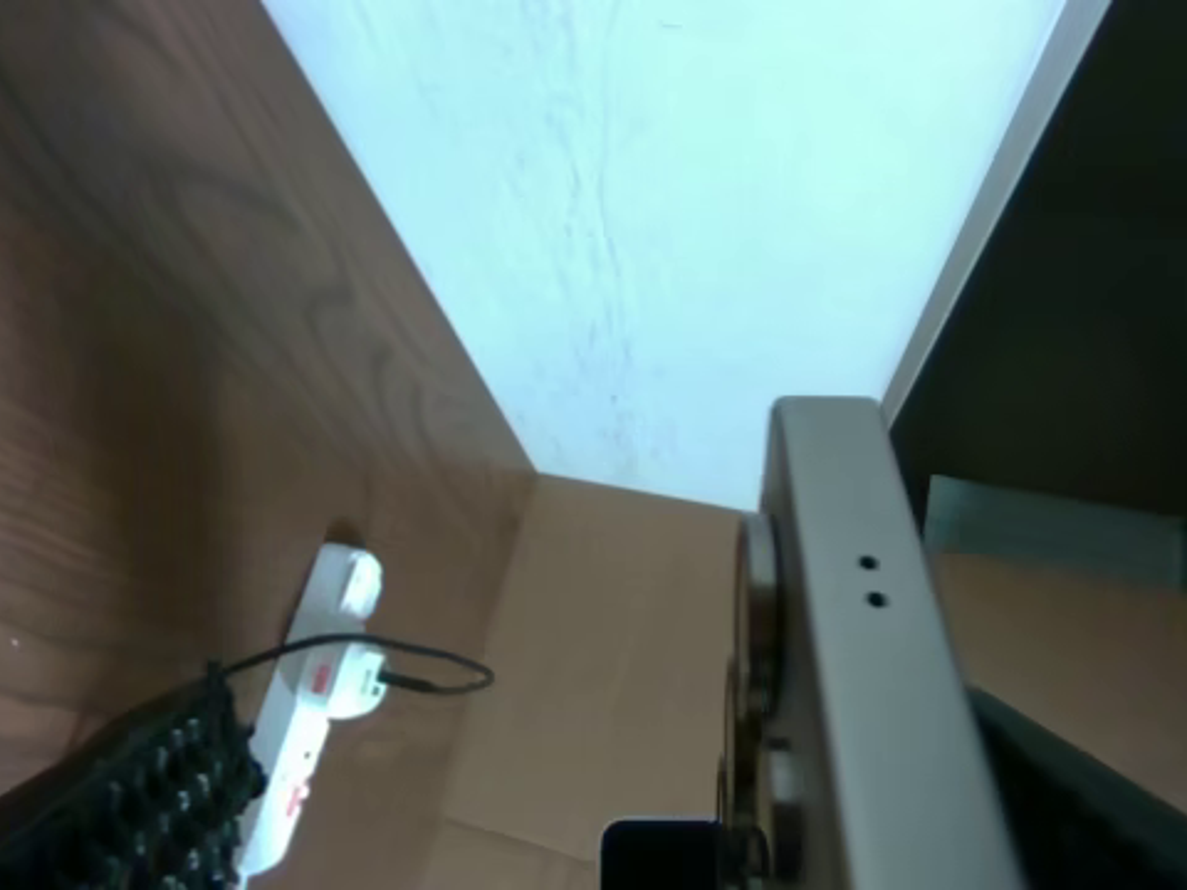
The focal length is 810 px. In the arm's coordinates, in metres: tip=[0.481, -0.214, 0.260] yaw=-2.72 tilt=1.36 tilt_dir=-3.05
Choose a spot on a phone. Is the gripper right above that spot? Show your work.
Phone: at (661, 851)
Spot straight below the gripper: left of the picture
Gap right in the picture: about 0.030 m
Gap up in the picture: about -0.124 m
Picture right, in the arm's axes = (cos(yaw), sin(yaw)) = (cos(-2.72), sin(-2.72)) = (-0.912, -0.409)
Picture up, in the arm's axes = (-sin(yaw), cos(yaw)) = (0.409, -0.912)
Move = gap right * picture right + gap up * picture up = 0.030 * (-0.912, -0.409) + (-0.124) * (0.409, -0.912) = (-0.078, 0.101) m
Goal = tip + move = (0.481, -0.214) + (-0.078, 0.101) = (0.403, -0.113) m
Distance to move = sqrt((-0.078)^2 + 0.101^2) = 0.128 m
Lined up (within 0.02 m)? 0.128 >= 0.02, so no
